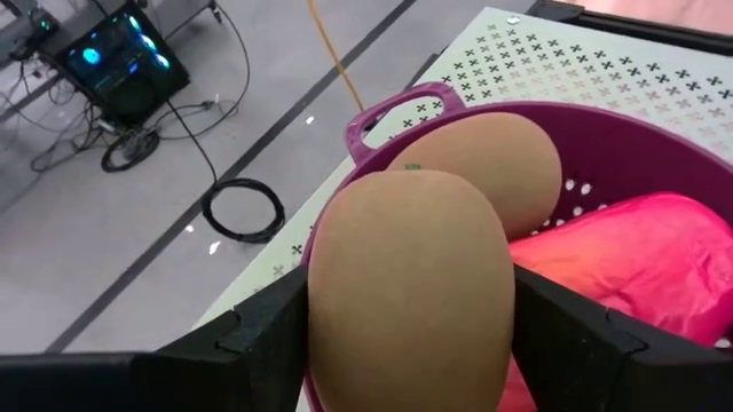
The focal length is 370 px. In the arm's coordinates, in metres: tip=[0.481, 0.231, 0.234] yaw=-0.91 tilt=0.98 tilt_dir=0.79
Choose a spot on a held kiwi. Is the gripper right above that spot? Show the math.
Held kiwi: pixel (412, 298)
Where the gripper would land: (403, 274)
Offset right in the image ≈ 0.005 m
Offset up in the image ≈ -0.020 m
Image right, in the arm's axes = (cos(yaw), sin(yaw)) = (cos(-0.91), sin(-0.91)) = (0.614, -0.790)
Image up, in the arm's axes = (-sin(yaw), cos(yaw)) = (0.790, 0.614)
Move = offset right × image right + offset up × image up = 0.005 × (0.614, -0.790) + (-0.020) × (0.790, 0.614) = (-0.013, -0.016) m
Goal = tip + move = (0.481, 0.231) + (-0.013, -0.016) = (0.468, 0.215) m
Distance to move = √((-0.013)² + (-0.016)²) = 0.021 m
Lined up (within 0.02 m)? 0.021 ≥ 0.02, so no
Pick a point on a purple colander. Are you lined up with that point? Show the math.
Purple colander: pixel (641, 136)
Where the gripper would land: (403, 274)
Offset right in the image ≈ 0.088 m
Offset up in the image ≈ 0.050 m
Image right, in the arm's axes = (cos(yaw), sin(yaw)) = (cos(-0.91), sin(-0.91)) = (0.614, -0.790)
Image up, in the arm's axes = (-sin(yaw), cos(yaw)) = (0.790, 0.614)
Move = offset right × image right + offset up × image up = 0.088 × (0.614, -0.790) + 0.050 × (0.790, 0.614) = (0.094, -0.039) m
Goal = tip + move = (0.481, 0.231) + (0.094, -0.039) = (0.575, 0.192) m
Distance to move = √(0.094² + (-0.039)²) = 0.102 m
Lined up (within 0.02 m)? 0.102 ≥ 0.02, so no
